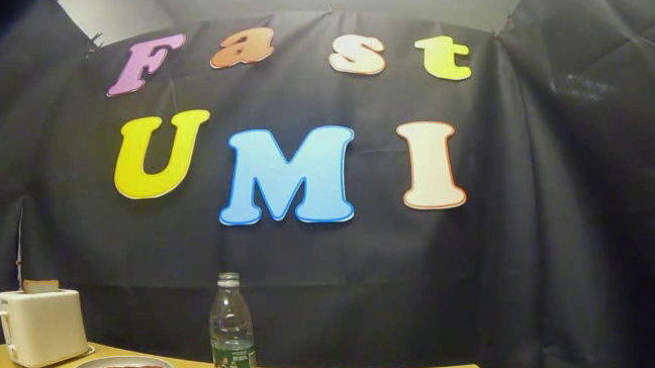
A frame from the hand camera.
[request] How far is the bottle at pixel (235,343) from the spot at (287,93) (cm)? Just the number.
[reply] 81.0
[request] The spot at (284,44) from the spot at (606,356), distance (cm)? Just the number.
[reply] 139.2
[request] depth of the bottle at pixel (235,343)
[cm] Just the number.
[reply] 39.9
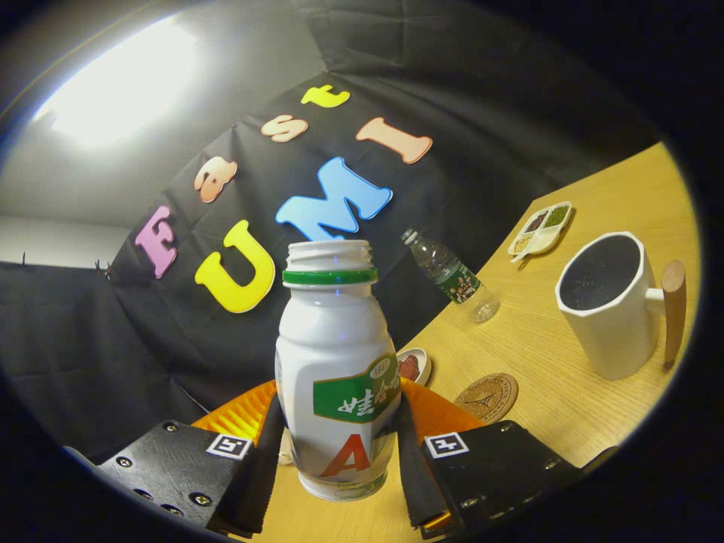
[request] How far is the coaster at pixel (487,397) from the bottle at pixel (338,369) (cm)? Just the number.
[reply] 21.2
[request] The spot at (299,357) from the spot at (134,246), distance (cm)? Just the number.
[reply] 136.9
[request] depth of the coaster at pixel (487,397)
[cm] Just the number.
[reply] 19.8
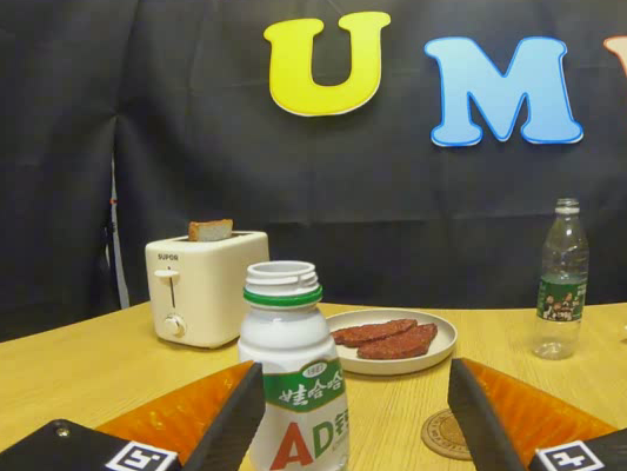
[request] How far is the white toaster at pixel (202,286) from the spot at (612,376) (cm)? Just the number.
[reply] 49.8
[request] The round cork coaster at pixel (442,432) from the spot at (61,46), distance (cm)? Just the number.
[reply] 111.2
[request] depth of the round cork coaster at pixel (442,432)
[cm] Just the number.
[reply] 26.1
